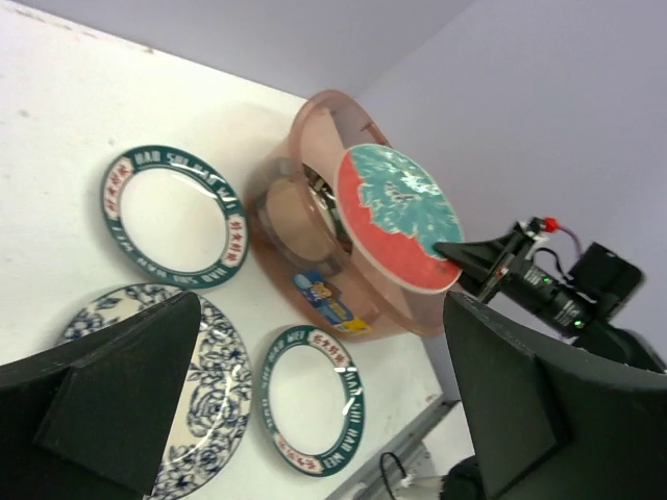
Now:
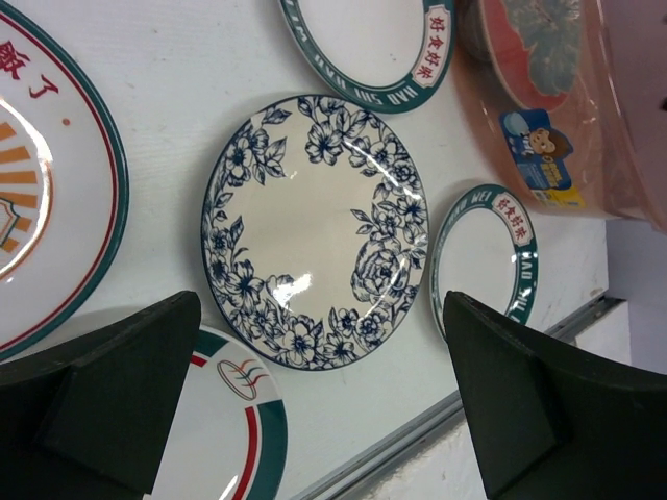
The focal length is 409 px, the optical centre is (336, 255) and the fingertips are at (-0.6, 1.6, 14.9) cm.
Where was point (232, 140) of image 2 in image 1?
[70, 324]
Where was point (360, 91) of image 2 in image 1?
[178, 276]
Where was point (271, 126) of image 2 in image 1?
[104, 310]
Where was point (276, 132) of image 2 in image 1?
[109, 314]
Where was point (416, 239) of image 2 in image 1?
[241, 376]
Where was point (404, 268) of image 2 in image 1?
[235, 402]
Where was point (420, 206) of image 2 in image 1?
[240, 351]
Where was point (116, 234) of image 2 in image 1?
out of view
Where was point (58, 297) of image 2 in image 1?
out of view
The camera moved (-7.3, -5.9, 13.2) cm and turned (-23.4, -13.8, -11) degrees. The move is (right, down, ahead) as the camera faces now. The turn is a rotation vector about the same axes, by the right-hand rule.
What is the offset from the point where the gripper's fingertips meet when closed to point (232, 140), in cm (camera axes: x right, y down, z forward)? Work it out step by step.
In image 1: (70, 324)
Lens distortion: small, but the point shifts too little to triangulate reliably
Depth ≈ 27.2 cm
Right of the camera = (x − centre x) × depth / focal length = (232 − 336) × 27.2 / 409 = -6.9 cm
Down from the camera = (y − centre y) × depth / focal length = (140 − 255) × 27.2 / 409 = -7.6 cm
Offset = (right, down, depth) − fingertips = (-6.9, -7.6, 27.2) − (-0.6, 1.6, 14.9) = (-6.3, -9.2, 12.3) cm
Is that point where the fingertips would close? no
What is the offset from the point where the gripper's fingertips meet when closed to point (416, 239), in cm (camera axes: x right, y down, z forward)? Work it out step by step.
In image 1: (241, 376)
Lens distortion: small
Corrected for the turn = (241, 376) rotated by (23.4, 13.8, 11) degrees = (339, 195)
Parallax in x = 339 − 416 = -77 px
Pixels from centre = 339 − 336 = 3 px
Depth = (focal length × move right − pixels from centre × move ahead) / parallax = (409 × (-7.3) − 3 × 13.2) / (-77) = (-2985.7 − 39.6) / (-77) = -3025.3 / (-77) = 39.3 cm
Right of the camera = (x − centre x) × depth / focal length = (416 − 336) × 39.3 / 409 = 7.7 cm
Down from the camera = (y − centre y) × depth / focal length = (239 − 255) × 39.3 / 409 = -1.5 cm
Offset = (right, down, depth) − fingertips = (7.7, -1.5, 39.3) − (-0.6, 1.6, 14.9) = (8.3, -3.1, 24.4) cm
Is that point where the fingertips would close? no
